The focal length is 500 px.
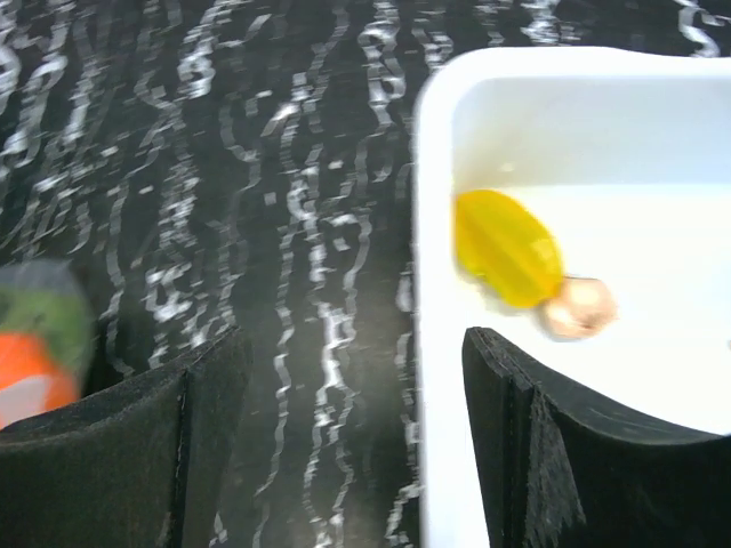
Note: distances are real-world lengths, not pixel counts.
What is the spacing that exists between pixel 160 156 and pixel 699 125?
39.2 centimetres

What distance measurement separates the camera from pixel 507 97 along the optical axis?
0.272 metres

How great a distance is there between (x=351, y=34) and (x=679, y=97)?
27.1 cm

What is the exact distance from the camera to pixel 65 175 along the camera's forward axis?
412 millimetres

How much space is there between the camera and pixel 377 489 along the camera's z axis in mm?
347

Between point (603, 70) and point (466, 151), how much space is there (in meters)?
0.089

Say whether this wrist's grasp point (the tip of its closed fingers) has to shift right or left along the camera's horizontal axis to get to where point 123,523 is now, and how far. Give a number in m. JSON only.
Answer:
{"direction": "left", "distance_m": 0.033}

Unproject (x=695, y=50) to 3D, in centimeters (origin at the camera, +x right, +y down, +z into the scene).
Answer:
(28.6, -19.4, 41.6)

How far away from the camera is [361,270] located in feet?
1.259

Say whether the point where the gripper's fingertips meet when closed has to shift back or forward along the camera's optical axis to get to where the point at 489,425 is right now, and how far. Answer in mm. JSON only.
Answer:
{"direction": "back", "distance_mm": 35}

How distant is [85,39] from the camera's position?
442mm

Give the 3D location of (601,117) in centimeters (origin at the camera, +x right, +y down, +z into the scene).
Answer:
(14.1, -9.4, 29.1)

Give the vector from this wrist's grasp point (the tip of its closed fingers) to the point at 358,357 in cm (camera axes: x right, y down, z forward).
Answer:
(-0.2, 4.4, 21.9)

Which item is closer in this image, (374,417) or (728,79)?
(728,79)

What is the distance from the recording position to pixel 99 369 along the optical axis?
37.4 centimetres

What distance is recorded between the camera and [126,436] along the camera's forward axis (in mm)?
75

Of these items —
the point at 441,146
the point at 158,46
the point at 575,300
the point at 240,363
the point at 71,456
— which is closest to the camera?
the point at 71,456

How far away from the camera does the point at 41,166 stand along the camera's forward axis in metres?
0.415

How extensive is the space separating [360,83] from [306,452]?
0.299 metres

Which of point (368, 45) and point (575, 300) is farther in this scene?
point (368, 45)

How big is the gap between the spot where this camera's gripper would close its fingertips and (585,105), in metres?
0.218

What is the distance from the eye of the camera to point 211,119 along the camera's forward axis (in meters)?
0.419

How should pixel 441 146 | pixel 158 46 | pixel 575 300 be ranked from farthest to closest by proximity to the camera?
pixel 158 46 > pixel 575 300 > pixel 441 146

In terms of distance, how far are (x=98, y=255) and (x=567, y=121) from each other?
0.355 m

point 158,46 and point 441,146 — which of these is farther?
point 158,46

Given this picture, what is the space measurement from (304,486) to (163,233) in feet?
0.727

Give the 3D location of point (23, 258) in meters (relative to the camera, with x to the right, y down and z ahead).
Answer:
(-0.269, -0.012, 0.396)
